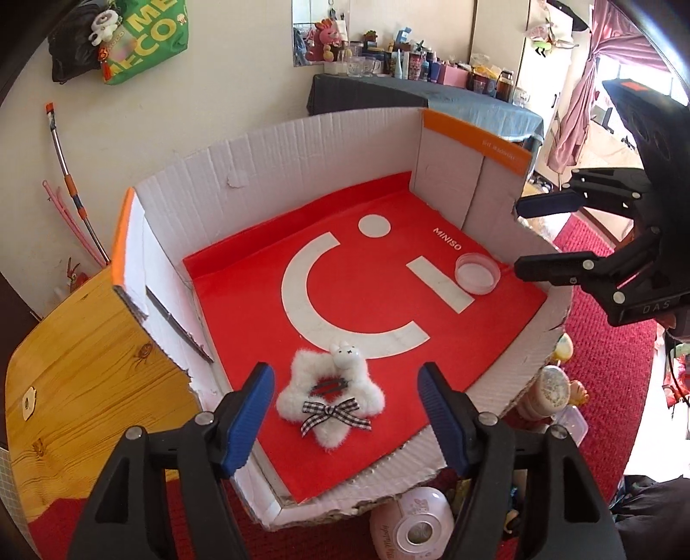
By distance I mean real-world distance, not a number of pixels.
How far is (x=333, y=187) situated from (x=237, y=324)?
15.2cm

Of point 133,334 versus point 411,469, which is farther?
point 133,334

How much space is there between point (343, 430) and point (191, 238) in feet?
0.59

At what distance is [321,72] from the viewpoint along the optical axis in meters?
0.89

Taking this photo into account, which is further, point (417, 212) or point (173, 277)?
point (417, 212)

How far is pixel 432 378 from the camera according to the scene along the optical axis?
0.10 meters

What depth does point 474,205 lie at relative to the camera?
0.23 meters

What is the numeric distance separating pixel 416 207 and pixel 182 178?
0.759ft

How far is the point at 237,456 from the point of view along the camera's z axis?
0.07m

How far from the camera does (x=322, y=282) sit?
21.3 centimetres

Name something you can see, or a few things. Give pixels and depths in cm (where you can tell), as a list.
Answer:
- cardboard box (276, 159): 18.7 cm
- red rug (603, 345)
- white fluffy star hair clip (330, 398): 14.2 cm
- lid (477, 273): 21.2 cm

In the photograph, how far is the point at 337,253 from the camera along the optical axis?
0.23 m

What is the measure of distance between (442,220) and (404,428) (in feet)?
0.70

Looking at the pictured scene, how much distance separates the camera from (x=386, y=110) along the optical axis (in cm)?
20.2

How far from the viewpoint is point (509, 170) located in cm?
17.6

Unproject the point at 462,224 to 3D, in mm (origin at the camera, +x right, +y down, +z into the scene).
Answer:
(123, -79, 253)

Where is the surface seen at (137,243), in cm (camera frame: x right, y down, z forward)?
(-11.1, -3.0, 10.6)

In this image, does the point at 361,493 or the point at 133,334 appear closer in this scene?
the point at 361,493
